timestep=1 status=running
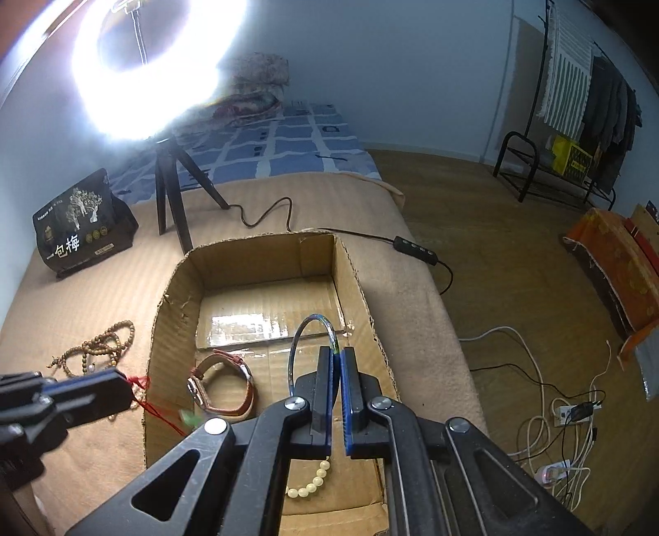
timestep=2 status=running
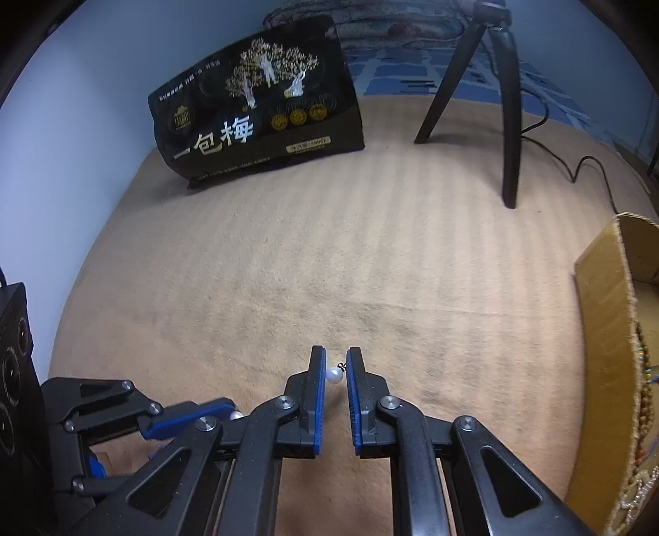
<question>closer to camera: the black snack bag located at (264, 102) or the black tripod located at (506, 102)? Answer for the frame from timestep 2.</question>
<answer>The black tripod.</answer>
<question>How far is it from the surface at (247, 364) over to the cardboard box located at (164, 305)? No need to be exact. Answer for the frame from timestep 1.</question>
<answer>10 centimeters.</answer>
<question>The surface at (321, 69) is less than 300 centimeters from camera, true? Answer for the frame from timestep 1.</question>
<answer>Yes.</answer>
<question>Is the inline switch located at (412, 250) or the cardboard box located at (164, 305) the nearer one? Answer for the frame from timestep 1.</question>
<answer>The cardboard box.</answer>
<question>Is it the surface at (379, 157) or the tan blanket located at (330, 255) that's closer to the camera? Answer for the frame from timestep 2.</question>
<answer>The tan blanket located at (330, 255).</answer>
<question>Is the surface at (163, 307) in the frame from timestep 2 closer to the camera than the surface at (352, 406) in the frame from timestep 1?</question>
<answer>No.</answer>
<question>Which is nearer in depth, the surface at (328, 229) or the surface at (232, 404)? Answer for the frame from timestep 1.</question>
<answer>The surface at (232, 404).</answer>
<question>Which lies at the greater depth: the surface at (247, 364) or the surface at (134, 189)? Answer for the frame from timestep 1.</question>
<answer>The surface at (134, 189).</answer>
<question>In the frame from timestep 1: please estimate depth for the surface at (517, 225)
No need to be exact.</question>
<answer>101 centimeters.</answer>
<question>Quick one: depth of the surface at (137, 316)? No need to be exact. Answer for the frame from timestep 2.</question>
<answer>21 centimeters.</answer>
